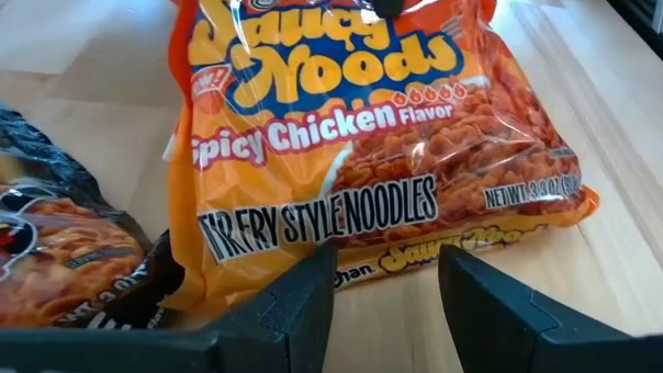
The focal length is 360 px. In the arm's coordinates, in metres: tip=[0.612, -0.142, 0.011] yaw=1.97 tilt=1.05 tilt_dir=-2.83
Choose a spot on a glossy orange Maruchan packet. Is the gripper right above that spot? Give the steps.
Glossy orange Maruchan packet: at (367, 138)
Spot straight below the gripper: (385, 257)
Offset right in the image ≈ -0.010 m
Offset up in the image ≈ 0.020 m
Image right, in the arm's axes = (cos(yaw), sin(yaw)) = (cos(1.97), sin(1.97)) = (-0.389, 0.921)
Image up, in the arm's axes = (-sin(yaw), cos(yaw)) = (-0.921, -0.389)
Move = offset right · image right + offset up · image up = -0.010 · (-0.389, 0.921) + 0.020 · (-0.921, -0.389) = (-0.015, -0.017) m
New position = tip + move = (0.612, -0.142) + (-0.015, -0.017) = (0.597, -0.159) m
Distance to move = √((-0.015)² + (-0.017)²) = 0.023 m
Lined up (within 0.02 m)? 0.023 ≥ 0.02, so no
